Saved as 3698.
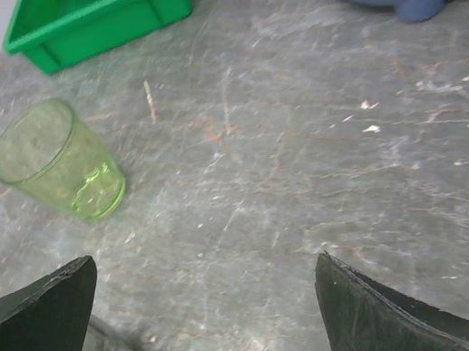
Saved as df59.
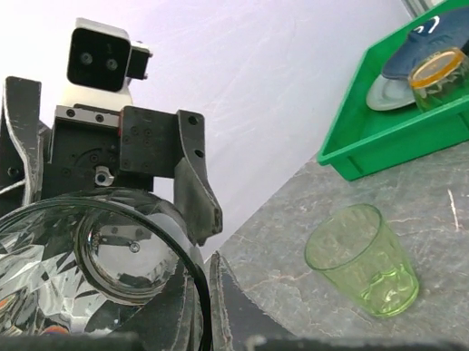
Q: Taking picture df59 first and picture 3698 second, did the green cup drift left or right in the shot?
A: Left
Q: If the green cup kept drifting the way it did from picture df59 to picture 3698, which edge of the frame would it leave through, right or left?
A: Left
